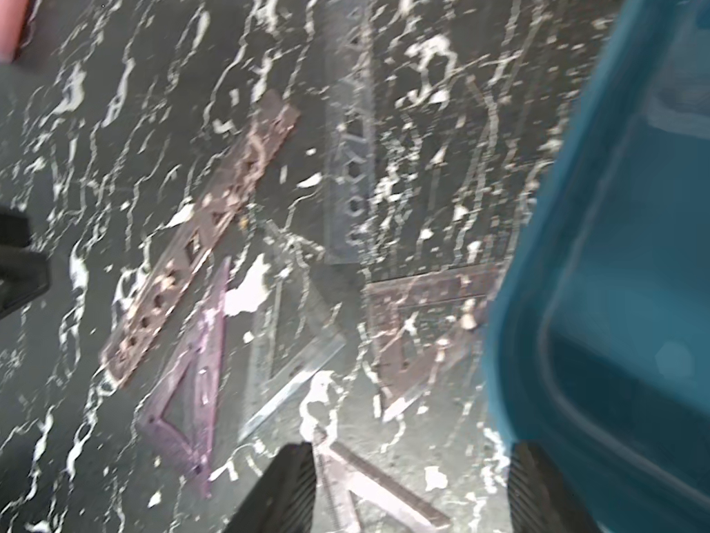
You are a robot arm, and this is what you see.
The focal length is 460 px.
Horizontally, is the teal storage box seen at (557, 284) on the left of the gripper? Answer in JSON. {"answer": false}
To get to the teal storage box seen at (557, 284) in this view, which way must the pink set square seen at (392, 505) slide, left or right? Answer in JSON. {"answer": "right"}
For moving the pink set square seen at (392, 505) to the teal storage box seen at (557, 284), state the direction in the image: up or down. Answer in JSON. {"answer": "up"}
